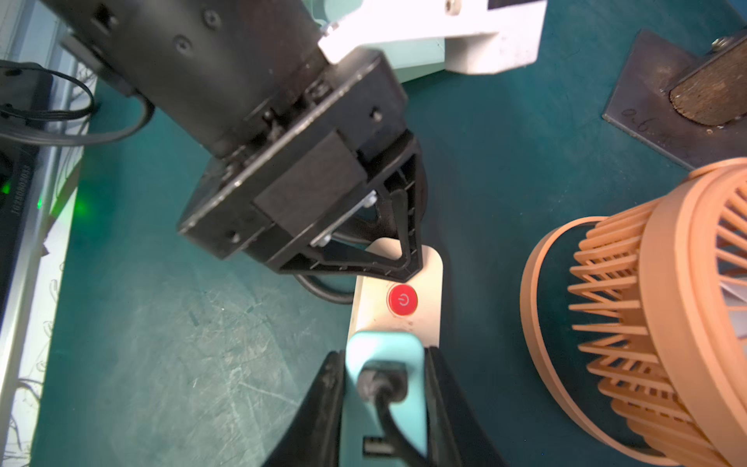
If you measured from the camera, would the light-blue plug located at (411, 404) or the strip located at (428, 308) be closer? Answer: light-blue plug
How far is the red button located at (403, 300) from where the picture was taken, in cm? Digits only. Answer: 14.4
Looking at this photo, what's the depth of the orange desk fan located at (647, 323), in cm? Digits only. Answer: 11.7
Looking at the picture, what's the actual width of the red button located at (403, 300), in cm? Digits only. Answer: 1.7
